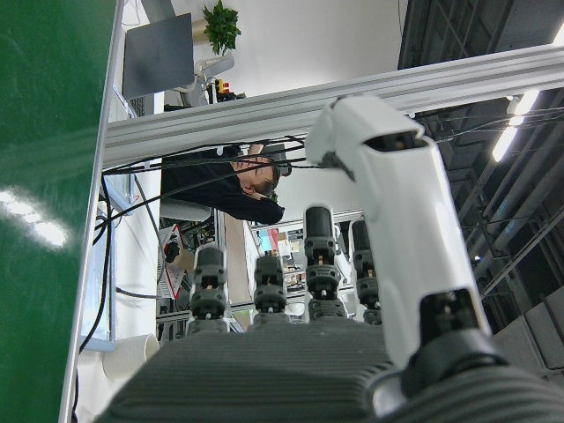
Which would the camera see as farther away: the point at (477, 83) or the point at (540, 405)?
the point at (477, 83)
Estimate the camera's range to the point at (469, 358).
approximately 90 mm
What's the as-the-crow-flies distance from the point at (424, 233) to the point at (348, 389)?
approximately 41 mm
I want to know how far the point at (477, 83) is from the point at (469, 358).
approximately 563 mm
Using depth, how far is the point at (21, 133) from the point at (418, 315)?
approximately 283 mm
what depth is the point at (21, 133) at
approximately 273 mm
